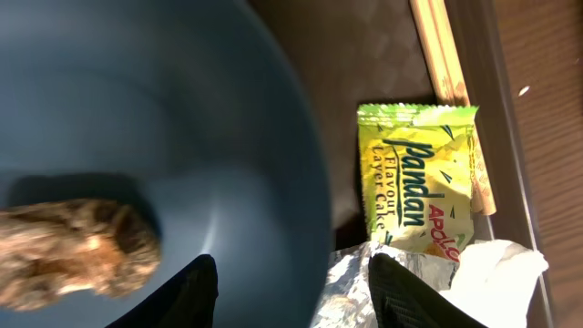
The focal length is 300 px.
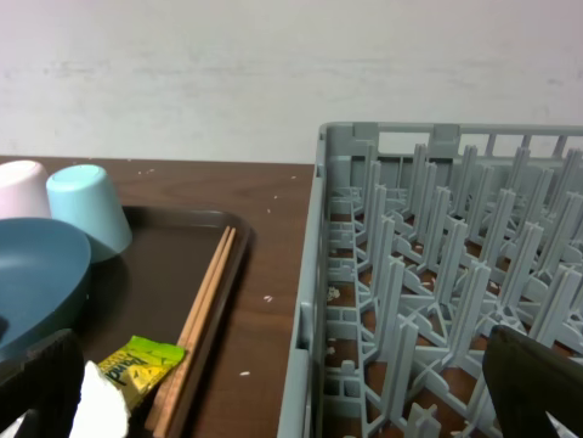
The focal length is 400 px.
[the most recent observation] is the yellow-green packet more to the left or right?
Left
